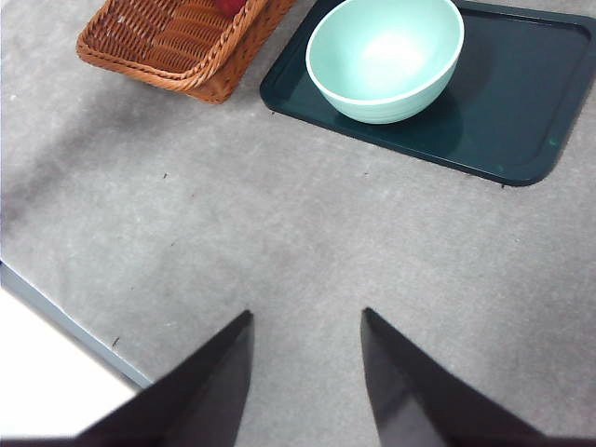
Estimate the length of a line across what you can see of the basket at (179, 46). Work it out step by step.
Physical span ≈ 18.6 cm
Edge pixels: (77, 51), (257, 51)
Span in pixels = 257 - 77 = 180 px
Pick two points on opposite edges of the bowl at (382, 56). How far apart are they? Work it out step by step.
Physical span ≈ 11.5 cm
Edge pixels: (305, 61), (456, 61)
Span in pixels = 456 - 305 = 151 px
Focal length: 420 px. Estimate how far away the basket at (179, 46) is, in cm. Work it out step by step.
Depth = focal length · physical span / span in pixels = 420 · 18.6 / 180 = 43.4 cm
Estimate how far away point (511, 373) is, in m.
0.26
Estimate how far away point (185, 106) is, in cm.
44.3
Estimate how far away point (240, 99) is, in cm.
42.6
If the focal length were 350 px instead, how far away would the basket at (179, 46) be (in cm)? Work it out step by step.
Depth = focal length · physical span / span in pixels = 350 · 18.6 / 180 = 36.2 cm
